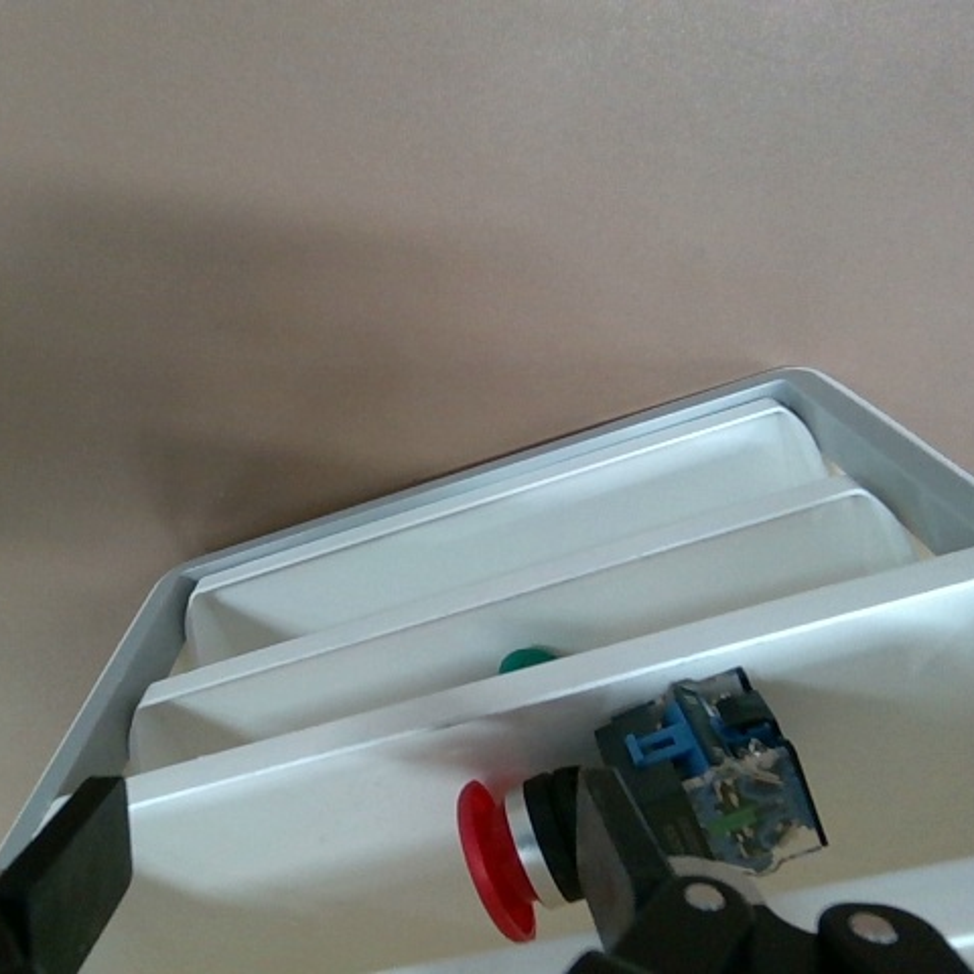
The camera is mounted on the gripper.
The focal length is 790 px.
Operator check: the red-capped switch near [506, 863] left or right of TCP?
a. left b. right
b
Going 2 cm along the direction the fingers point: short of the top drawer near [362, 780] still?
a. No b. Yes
b
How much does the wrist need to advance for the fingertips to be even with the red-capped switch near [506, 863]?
0.2 in
